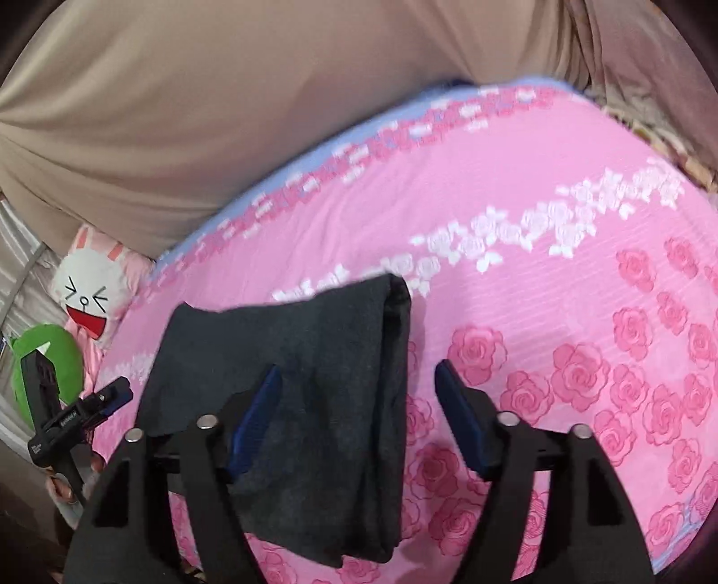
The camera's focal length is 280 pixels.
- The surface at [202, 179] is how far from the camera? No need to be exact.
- Somewhere near 19 inches.
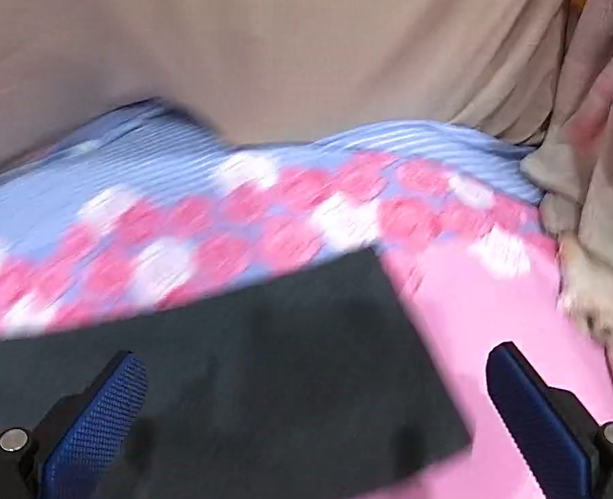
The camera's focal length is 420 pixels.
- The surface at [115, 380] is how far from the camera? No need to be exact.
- Somewhere near 4 inches.
